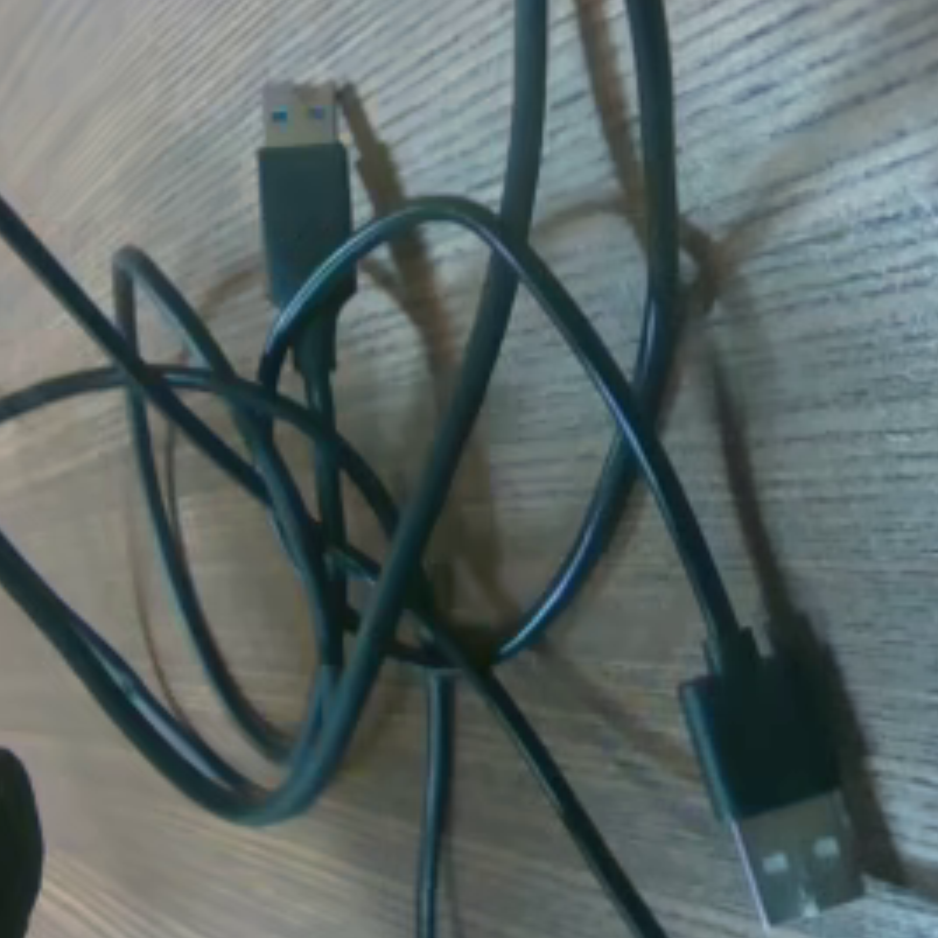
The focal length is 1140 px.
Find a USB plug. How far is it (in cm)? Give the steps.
Pixel: (754, 701)
Edges: (733, 638), (811, 911)
Size in the image = √((811 − 733)² + (911 − 638)²) = 284 px
True size ≈ 3.2 cm
Distance = focal length × true size ÷ size in the image = 1140 × 3.2 ÷ 284 = 12.8 cm
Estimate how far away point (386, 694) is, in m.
0.203
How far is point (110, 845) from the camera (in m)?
0.331
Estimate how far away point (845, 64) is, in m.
0.118
